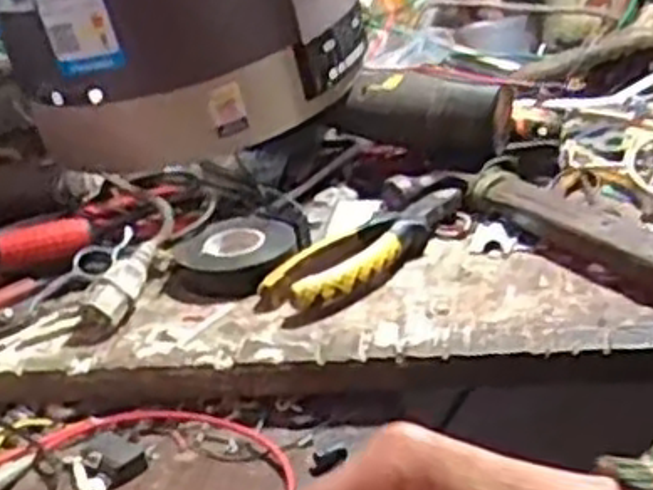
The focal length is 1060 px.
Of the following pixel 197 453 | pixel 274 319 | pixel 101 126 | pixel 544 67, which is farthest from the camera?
pixel 544 67

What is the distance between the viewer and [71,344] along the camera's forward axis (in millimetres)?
586

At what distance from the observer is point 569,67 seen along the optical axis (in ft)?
2.825

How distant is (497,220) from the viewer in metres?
0.673

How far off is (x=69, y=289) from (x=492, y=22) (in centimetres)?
48.8

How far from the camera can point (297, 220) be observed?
66.7cm

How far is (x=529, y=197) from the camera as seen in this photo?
658mm

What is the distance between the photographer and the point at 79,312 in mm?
591

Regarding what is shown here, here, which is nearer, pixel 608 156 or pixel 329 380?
pixel 329 380

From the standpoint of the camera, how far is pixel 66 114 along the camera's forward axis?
2.272 ft

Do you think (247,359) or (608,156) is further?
(608,156)

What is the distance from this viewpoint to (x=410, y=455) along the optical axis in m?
0.328

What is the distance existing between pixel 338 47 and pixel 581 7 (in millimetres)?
340

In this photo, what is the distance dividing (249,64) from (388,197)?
0.407 feet

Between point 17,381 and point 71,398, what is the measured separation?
32 mm

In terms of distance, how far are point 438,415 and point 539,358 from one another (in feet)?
0.202

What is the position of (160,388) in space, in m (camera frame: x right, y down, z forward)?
(-0.089, 0.077, 0.560)

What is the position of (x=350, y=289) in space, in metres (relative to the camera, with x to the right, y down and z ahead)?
(0.013, 0.026, 0.596)

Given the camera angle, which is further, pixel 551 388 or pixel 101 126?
pixel 101 126

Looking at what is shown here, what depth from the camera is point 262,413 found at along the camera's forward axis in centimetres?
55.8

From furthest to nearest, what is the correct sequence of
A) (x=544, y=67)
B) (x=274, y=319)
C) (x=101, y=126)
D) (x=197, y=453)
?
(x=544, y=67), (x=101, y=126), (x=274, y=319), (x=197, y=453)

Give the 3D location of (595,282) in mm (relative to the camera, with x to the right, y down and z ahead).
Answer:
(149, 22, 597)

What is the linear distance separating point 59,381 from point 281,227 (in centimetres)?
17.4
